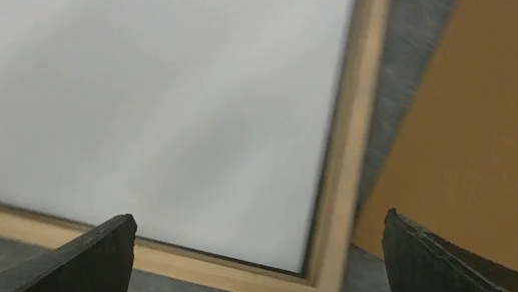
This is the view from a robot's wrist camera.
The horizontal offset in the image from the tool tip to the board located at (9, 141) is 18 centimetres to the left.
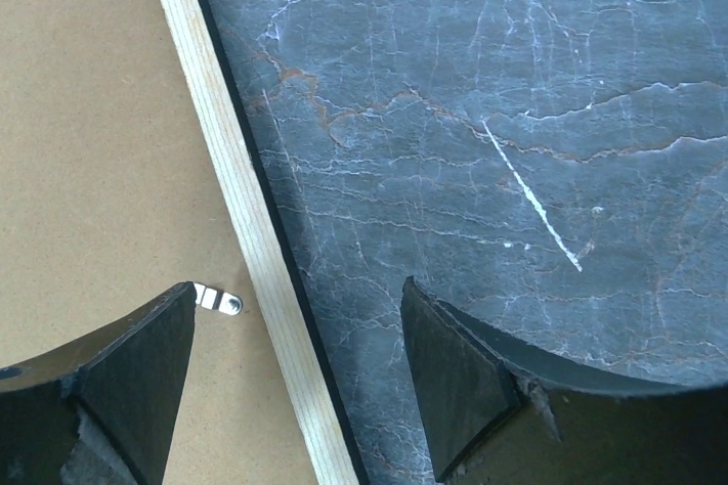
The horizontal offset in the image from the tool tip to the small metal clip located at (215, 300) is 3 centimetres to the left.
